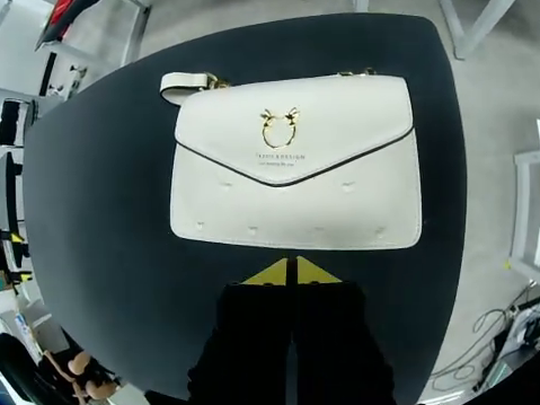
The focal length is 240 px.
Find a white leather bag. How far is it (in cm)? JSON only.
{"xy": [295, 172], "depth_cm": 15.7}
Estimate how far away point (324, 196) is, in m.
0.159
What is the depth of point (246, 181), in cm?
17.1
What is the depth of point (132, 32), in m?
1.198
